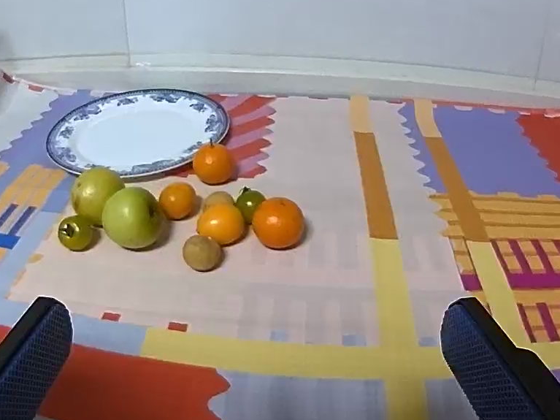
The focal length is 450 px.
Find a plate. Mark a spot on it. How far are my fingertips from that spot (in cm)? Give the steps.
Where the fingertips would meet: at (261, 289), depth: about 12.9 cm
Plate: at (142, 133), depth: about 52.7 cm
Forward = object depth - fingertip depth = 52.7 - 12.9 = 39.8 cm
Right of the fingertips: about -13.9 cm
Down from the fingertips: about -7.5 cm
Total distance = sqrt(forward^2 + right^2 + down^2) = sqrt(39.8^2 + (-13.9)^2 + (-7.5)^2) = 42.8 cm
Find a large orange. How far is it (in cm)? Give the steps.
Position in the image: (277, 222)
Edge pixels: (252, 223), (304, 223)
Span in the image = 304 - 252 = 52 px
Actual span: about 4.0 cm
Depth = focal length * actual span / span in the image = 450 * 4.0 / 52 = 34.6 cm
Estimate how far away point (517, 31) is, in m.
0.52
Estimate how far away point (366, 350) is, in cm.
27.1
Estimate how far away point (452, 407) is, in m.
0.23
